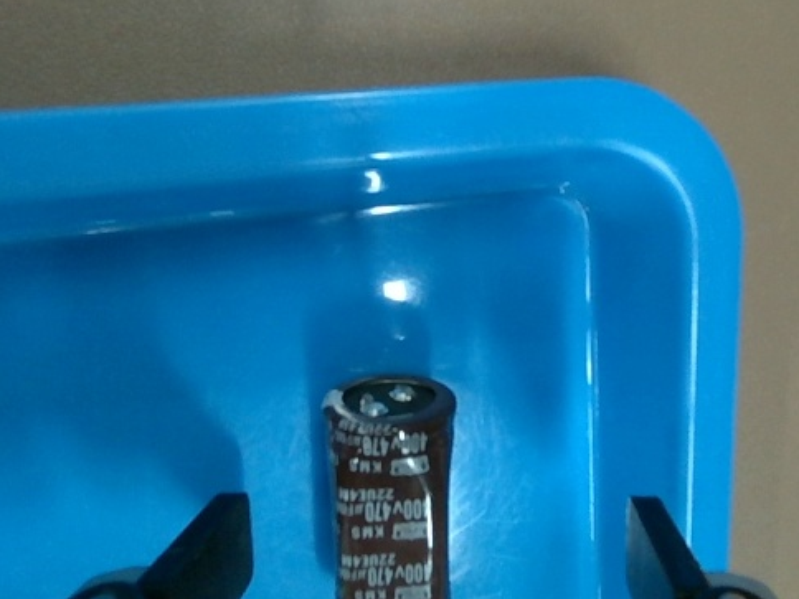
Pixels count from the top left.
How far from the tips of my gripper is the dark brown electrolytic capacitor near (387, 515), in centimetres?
About 3.3 cm.
